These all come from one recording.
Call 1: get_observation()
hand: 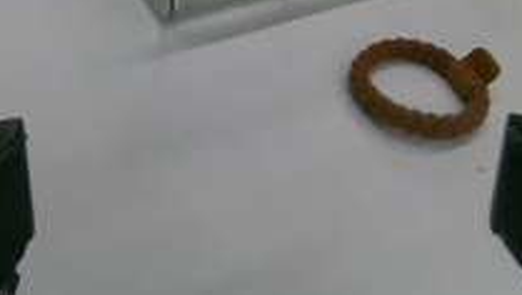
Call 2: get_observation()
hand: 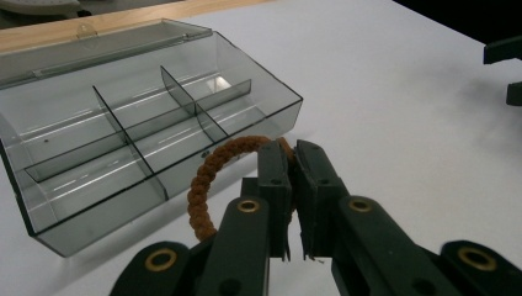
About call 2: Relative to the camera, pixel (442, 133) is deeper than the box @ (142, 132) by 70 millimeters.
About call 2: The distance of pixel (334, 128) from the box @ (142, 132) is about 170 millimeters.
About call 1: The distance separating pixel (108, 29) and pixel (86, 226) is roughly 97 millimeters.
